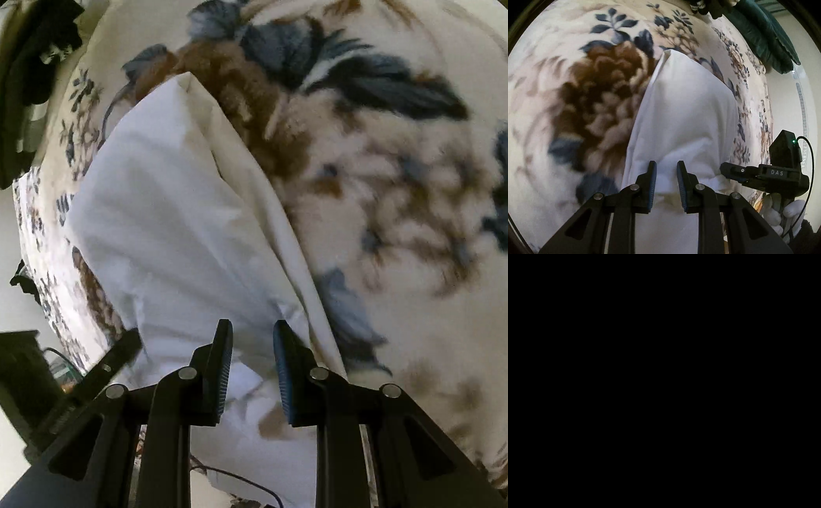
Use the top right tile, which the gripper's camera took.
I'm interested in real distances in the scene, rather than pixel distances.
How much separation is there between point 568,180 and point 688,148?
13.8 centimetres

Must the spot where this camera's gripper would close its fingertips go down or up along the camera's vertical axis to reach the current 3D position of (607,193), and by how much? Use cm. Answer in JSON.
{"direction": "down", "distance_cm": 2.8}

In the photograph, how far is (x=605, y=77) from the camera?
101 millimetres

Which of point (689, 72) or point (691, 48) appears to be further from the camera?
point (691, 48)

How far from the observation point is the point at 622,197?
63 mm

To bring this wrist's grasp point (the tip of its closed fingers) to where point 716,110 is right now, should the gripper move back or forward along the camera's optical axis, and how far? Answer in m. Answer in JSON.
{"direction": "forward", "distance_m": 0.032}

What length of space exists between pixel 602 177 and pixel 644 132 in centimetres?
6.2

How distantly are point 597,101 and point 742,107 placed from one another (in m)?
0.325

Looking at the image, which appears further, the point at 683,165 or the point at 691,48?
the point at 691,48

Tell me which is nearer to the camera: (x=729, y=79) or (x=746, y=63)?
(x=729, y=79)

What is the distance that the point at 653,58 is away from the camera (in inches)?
5.16

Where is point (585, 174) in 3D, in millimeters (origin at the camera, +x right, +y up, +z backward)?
(-74, -40, -87)

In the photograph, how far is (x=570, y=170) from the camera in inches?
3.11

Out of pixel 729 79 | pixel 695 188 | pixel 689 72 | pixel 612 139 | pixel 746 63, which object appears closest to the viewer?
pixel 695 188

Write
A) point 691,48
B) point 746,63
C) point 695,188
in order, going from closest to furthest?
point 695,188
point 691,48
point 746,63

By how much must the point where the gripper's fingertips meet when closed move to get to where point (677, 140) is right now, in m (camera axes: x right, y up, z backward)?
(0.014, 0.023, -0.004)

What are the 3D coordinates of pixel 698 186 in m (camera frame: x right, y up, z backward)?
(0.023, -0.039, -0.075)

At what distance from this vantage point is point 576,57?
0.080 m

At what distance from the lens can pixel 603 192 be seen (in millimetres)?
95

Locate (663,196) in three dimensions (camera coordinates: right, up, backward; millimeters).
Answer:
(-2, -81, -130)

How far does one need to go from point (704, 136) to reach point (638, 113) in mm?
92

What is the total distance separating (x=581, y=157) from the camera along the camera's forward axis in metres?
0.086

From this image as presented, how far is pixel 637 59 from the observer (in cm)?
12.0

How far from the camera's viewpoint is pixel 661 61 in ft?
0.438

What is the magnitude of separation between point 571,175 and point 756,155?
1.625 ft

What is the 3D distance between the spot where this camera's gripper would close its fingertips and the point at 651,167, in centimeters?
2.8

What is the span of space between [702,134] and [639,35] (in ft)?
0.530
